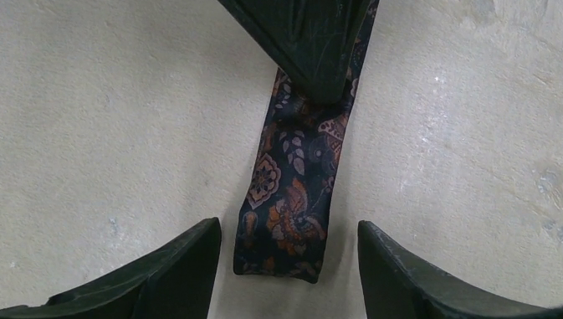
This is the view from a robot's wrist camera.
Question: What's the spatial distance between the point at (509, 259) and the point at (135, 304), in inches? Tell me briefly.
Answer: Somewhere around 6.3 in.

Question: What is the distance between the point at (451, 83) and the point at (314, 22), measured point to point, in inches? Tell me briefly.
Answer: roughly 3.1 in

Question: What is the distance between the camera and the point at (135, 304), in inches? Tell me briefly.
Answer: About 2.9 in from the camera.

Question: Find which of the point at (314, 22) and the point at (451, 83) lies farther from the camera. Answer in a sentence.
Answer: That's the point at (451, 83).

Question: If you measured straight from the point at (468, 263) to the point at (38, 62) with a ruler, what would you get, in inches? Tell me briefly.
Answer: 8.4 in

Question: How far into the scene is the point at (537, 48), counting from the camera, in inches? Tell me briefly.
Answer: Roughly 6.4 in.

